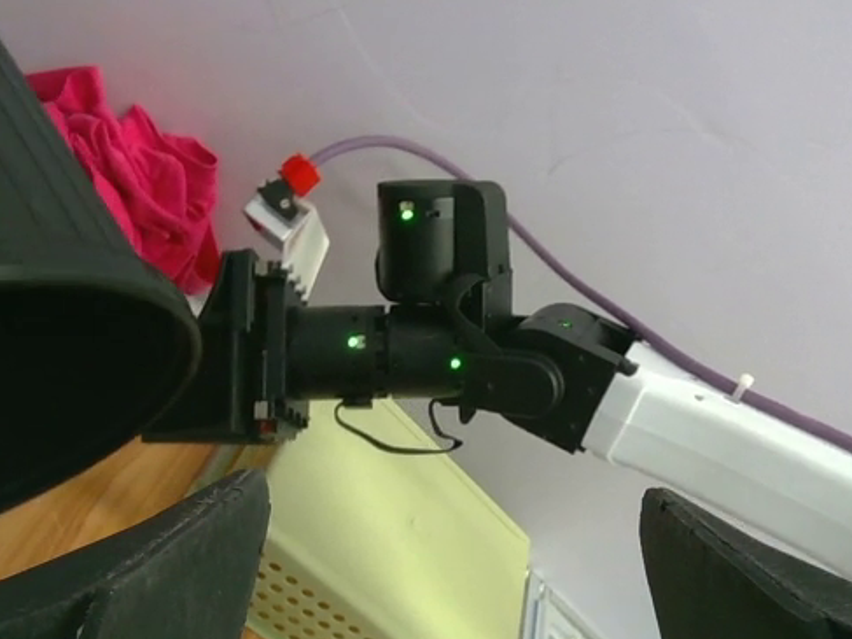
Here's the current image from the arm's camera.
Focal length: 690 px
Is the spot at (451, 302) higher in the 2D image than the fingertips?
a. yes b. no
a

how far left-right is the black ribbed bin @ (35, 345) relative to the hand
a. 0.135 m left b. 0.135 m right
a

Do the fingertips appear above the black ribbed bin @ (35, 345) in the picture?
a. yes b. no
b

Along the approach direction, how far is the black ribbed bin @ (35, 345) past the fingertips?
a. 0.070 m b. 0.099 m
a

